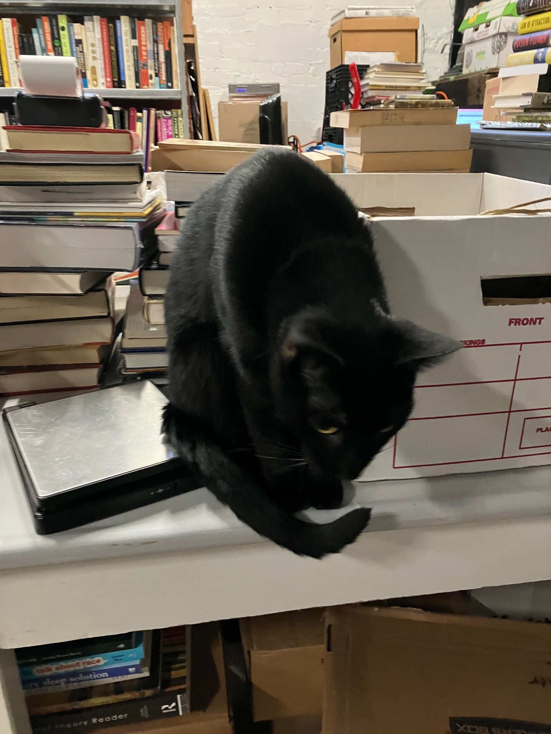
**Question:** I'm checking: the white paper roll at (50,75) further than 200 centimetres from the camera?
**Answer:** No.

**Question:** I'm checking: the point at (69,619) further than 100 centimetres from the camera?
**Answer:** No.

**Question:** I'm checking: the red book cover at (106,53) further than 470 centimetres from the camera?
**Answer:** No.

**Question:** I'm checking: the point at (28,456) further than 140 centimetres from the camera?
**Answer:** No.

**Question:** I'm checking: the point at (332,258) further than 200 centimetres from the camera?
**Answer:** No.

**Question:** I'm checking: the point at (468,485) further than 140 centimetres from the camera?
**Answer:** No.

